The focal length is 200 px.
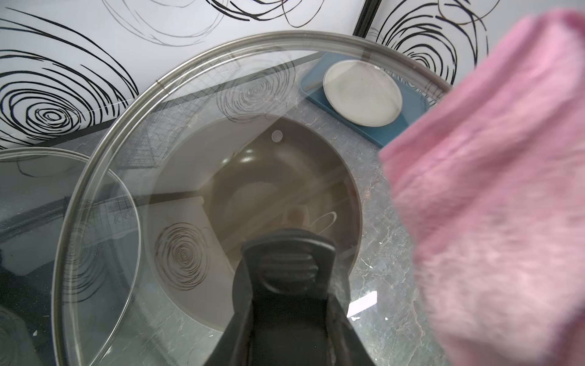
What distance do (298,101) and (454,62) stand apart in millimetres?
370

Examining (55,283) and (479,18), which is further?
(479,18)

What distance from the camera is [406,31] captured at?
529 mm

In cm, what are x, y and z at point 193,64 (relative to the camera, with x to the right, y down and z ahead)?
(-7.0, -8.1, 14.8)

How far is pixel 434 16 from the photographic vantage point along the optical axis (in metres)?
0.47

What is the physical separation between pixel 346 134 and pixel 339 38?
1.161 ft

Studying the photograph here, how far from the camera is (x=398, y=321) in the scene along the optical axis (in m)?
0.35

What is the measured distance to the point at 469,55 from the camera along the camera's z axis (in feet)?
1.46

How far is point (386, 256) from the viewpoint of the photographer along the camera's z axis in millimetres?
387

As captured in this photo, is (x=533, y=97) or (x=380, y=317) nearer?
(x=533, y=97)

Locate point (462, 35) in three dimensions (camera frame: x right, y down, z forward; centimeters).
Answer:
(37.3, -30.3, 44.2)

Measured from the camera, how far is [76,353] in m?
0.13

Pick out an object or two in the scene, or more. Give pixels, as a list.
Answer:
- cloth (490,190)

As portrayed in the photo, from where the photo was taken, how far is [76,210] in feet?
0.46

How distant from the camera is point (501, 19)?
387 mm

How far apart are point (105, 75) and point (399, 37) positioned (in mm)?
686

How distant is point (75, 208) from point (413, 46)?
2.310 feet

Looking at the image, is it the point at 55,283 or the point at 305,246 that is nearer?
the point at 305,246
